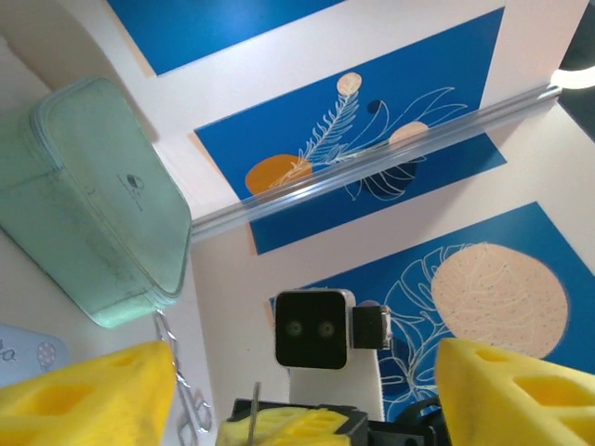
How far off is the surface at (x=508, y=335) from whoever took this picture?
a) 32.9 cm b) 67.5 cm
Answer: b) 67.5 cm
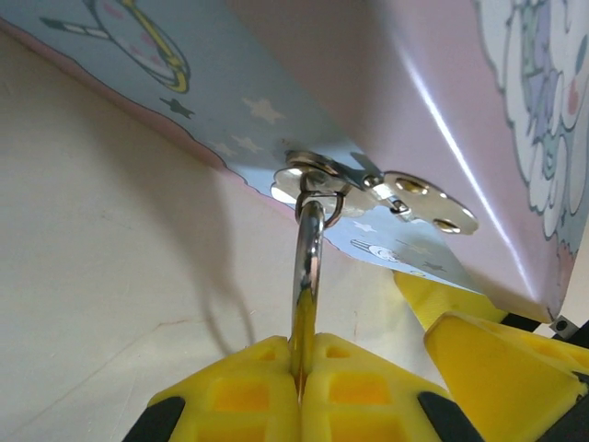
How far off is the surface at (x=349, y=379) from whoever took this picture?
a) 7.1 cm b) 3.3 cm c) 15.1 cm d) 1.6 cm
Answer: a) 7.1 cm
